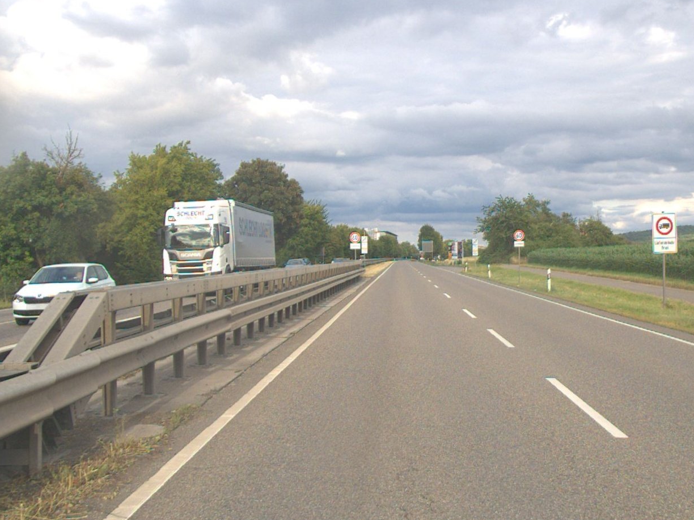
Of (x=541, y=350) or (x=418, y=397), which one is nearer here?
(x=418, y=397)

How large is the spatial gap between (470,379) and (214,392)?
10.3 feet

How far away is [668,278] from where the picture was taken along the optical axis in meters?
47.6

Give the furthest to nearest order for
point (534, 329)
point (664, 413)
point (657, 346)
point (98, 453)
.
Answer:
point (534, 329) → point (657, 346) → point (664, 413) → point (98, 453)

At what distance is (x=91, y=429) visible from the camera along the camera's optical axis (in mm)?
8095

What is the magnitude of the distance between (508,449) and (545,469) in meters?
0.66

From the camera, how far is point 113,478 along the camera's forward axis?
242 inches

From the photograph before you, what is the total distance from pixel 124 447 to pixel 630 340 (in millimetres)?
11748

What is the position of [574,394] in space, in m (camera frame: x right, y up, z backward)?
(2.53, -1.43, -10.03)

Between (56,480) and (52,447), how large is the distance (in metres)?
0.78

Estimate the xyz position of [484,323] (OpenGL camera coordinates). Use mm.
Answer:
(3145, -1384, -20789)

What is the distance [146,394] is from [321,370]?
278 centimetres

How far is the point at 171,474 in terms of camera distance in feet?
21.1

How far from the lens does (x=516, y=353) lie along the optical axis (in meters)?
14.2

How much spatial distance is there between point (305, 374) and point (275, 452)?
4.48 m

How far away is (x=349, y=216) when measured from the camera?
177ft

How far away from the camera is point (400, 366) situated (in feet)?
41.1

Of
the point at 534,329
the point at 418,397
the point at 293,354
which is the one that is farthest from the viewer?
the point at 534,329

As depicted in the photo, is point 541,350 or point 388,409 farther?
point 541,350

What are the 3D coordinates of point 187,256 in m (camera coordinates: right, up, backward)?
(-6.53, 0.13, -38.49)

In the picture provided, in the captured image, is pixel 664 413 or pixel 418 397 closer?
pixel 664 413

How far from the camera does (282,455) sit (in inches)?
280

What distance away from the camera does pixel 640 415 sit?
28.7 ft
